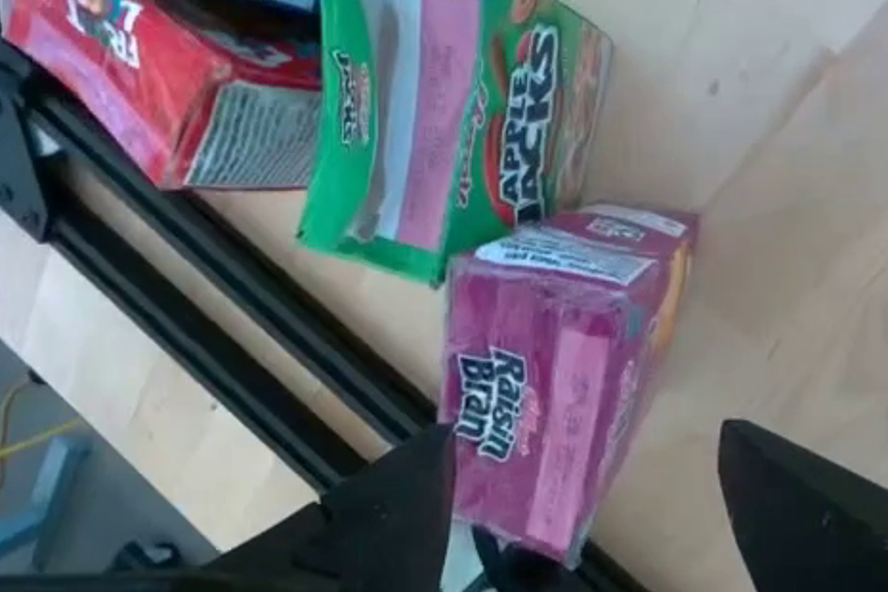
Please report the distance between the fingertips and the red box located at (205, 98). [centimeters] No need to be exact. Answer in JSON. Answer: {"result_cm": 13}
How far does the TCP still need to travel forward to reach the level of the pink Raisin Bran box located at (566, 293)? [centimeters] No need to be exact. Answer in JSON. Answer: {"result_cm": 3}
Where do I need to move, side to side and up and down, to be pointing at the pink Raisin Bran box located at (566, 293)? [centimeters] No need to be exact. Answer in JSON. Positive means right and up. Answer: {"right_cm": 0, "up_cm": 2}
